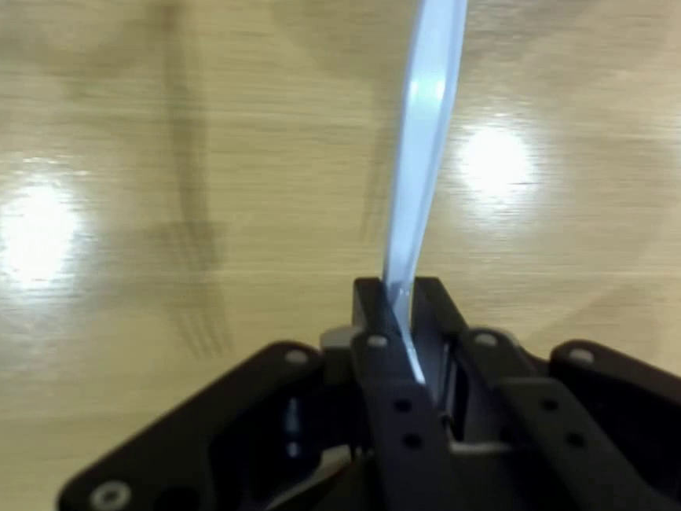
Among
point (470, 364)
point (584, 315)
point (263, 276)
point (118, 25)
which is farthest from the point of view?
point (584, 315)

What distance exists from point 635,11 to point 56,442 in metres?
0.336

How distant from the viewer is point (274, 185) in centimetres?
25.4

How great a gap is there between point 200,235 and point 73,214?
2.13 inches

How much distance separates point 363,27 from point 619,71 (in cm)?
12.2

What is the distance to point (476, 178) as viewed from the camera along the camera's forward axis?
27.8 cm

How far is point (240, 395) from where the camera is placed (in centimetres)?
10.6

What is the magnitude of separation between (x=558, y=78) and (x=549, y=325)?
0.439ft

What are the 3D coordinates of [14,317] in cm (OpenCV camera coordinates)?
(-14.6, 2.8, 24.6)

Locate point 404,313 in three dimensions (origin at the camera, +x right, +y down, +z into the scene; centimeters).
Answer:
(1.8, 1.6, 16.7)

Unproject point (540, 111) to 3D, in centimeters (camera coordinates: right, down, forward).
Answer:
(9.0, -6.6, 27.1)

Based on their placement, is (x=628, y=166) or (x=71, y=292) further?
(x=628, y=166)

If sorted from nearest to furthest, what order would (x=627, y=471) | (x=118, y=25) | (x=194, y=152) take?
(x=627, y=471) < (x=118, y=25) < (x=194, y=152)

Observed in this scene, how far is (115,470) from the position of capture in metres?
0.086

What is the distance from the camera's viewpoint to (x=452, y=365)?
0.132m

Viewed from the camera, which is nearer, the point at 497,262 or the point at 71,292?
the point at 71,292

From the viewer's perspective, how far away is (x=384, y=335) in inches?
5.18

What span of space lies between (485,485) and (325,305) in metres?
0.200

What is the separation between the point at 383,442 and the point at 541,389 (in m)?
0.033

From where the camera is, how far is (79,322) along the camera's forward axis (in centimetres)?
25.6

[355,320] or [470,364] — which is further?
[355,320]

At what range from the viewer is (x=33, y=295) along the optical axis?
0.245m

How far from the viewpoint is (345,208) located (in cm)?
26.7
